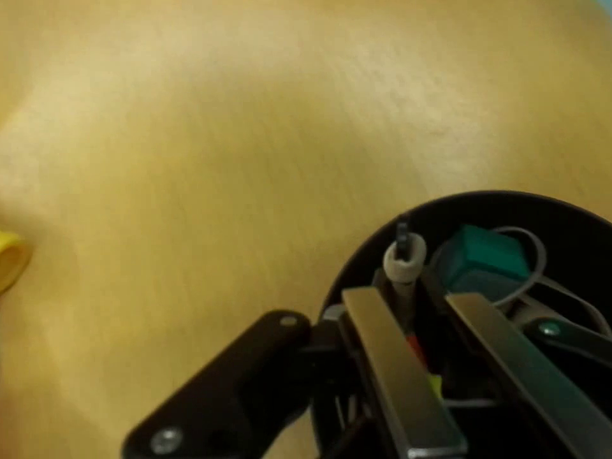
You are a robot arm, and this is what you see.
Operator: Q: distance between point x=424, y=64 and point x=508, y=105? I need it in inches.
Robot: 2.4 in
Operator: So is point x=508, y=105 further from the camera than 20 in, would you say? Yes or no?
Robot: no
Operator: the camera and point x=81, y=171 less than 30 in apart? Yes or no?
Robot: yes
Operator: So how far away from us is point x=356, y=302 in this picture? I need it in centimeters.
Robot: Its depth is about 13.2 cm.
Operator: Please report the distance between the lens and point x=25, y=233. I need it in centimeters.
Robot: Close to 30.4 cm.
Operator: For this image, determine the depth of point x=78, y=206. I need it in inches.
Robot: About 12.1 in from the camera.
